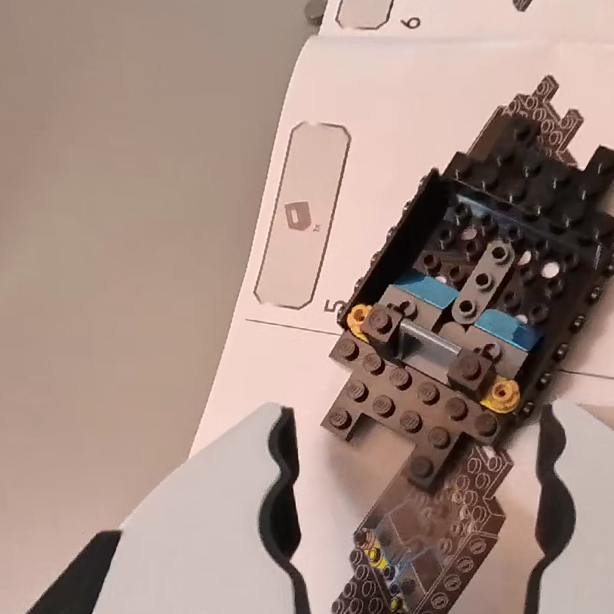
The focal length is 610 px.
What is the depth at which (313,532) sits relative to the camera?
0.14 metres

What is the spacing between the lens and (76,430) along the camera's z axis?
182 mm

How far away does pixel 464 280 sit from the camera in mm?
159

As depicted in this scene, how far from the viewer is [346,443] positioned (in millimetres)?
153

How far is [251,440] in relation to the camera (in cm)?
11.3

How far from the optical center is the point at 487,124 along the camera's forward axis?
17.8cm

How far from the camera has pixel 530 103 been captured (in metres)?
0.18

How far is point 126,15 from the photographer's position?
0.25 meters
